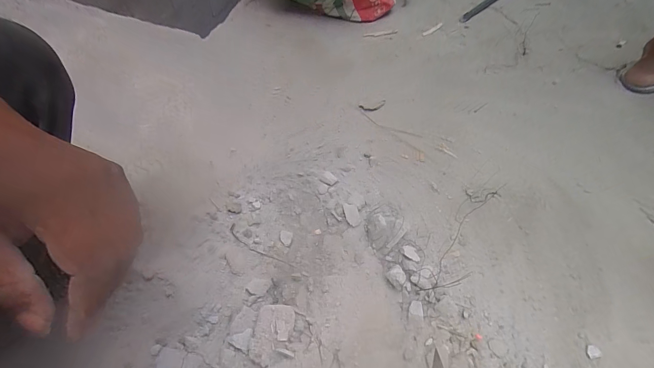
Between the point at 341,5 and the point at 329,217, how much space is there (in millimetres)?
685

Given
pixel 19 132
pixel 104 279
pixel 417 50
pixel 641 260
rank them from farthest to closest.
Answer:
pixel 417 50, pixel 641 260, pixel 19 132, pixel 104 279

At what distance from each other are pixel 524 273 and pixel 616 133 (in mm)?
433

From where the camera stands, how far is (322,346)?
0.417m

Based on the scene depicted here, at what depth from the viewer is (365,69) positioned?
0.931m

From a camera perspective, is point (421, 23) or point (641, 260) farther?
point (421, 23)

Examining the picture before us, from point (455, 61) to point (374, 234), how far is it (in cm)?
57.1

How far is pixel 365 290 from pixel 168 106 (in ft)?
2.046

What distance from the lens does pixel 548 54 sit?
84.2 cm

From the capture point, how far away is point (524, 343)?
482 millimetres

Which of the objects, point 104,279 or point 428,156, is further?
point 428,156

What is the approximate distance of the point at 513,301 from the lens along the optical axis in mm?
516

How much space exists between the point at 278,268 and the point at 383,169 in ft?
0.932

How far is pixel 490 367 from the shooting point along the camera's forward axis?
1.505 feet

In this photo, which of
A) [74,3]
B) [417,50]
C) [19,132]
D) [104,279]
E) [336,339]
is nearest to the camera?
[104,279]

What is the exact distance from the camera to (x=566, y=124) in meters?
0.725

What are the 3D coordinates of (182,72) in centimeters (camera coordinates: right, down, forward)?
(-37.7, -29.0, 84.0)

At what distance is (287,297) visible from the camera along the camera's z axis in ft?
1.582

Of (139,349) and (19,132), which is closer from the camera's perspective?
(19,132)

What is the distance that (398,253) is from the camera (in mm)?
534

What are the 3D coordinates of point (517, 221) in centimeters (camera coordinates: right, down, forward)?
(34.7, 6.9, 58.9)

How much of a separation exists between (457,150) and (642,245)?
35.0 centimetres

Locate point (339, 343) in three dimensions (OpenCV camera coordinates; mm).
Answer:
(17, 212, 429)
